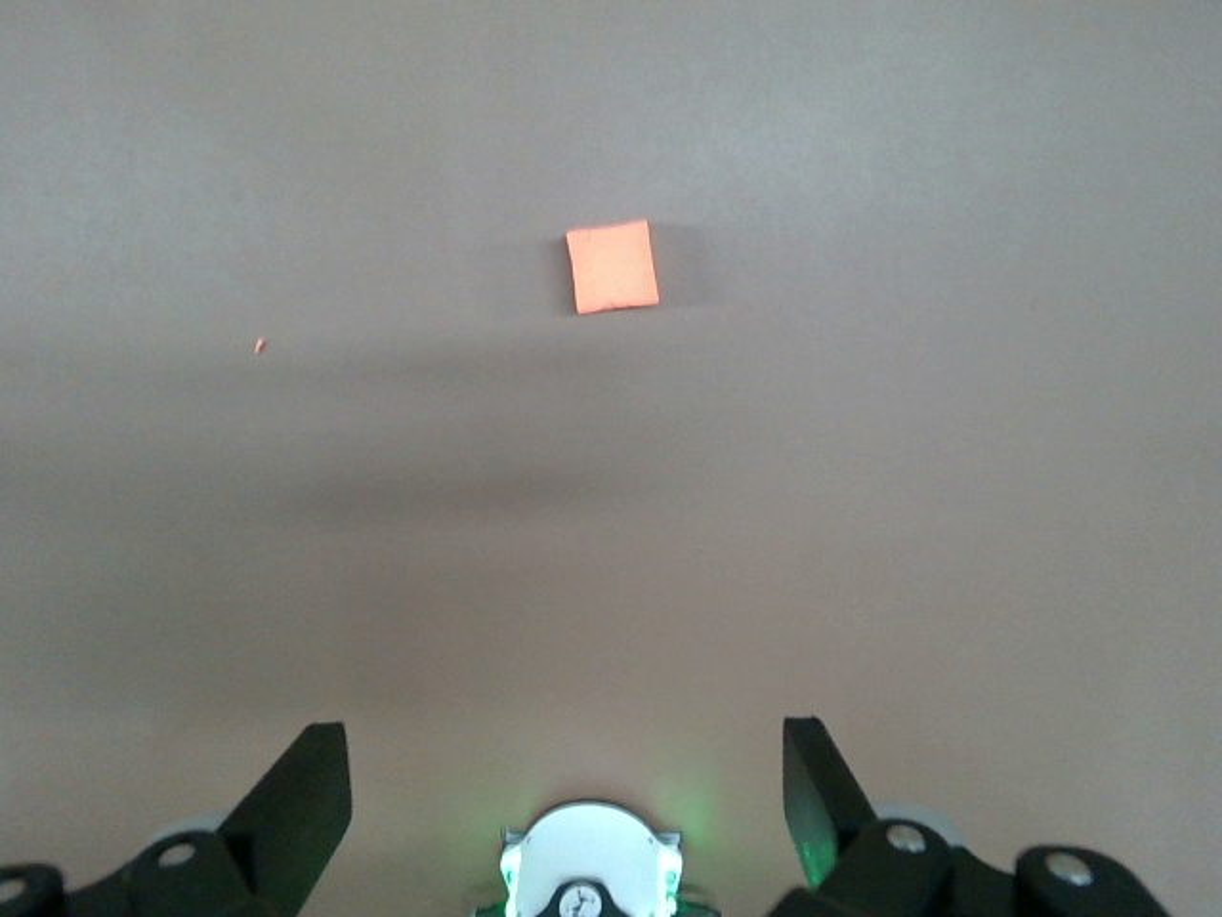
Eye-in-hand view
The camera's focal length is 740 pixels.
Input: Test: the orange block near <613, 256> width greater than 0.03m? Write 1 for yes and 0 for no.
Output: 1
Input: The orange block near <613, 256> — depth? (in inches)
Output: 22.5
